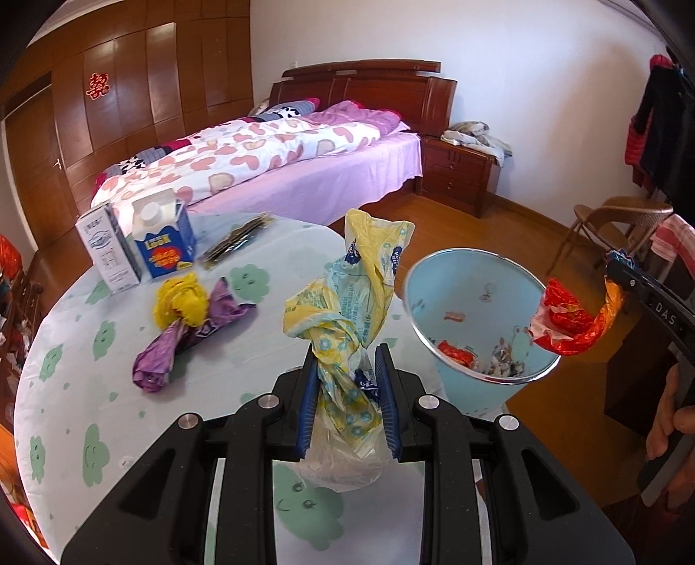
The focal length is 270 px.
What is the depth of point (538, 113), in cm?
123.5
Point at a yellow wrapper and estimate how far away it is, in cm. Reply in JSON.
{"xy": [341, 310], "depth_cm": 10.8}
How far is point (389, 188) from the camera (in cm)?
160.1
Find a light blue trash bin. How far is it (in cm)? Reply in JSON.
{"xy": [474, 299], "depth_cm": 40.7}
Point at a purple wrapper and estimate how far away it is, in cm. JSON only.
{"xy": [153, 365], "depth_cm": 18.1}
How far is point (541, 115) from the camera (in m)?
1.231
